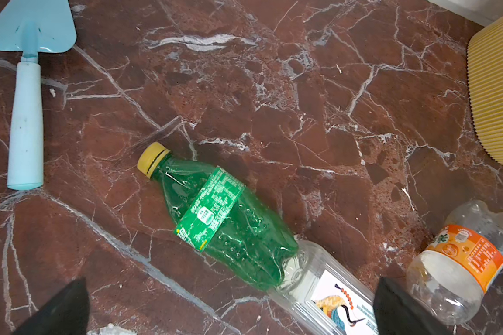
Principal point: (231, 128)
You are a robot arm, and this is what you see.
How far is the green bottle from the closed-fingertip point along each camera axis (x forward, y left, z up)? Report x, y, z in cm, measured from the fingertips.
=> (16.5, 0.9, -2.0)
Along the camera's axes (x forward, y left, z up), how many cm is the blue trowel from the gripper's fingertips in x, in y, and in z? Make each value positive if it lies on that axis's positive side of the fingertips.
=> (17.3, 17.9, 13.7)
